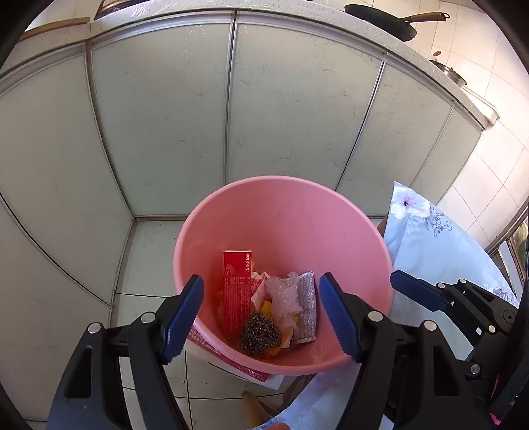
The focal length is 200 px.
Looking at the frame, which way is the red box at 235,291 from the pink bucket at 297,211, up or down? down
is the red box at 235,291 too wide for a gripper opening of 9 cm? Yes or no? no
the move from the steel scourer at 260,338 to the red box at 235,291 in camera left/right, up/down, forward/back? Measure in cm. left: 3.3 cm; up: 5.9 cm; forward: 2.6 cm
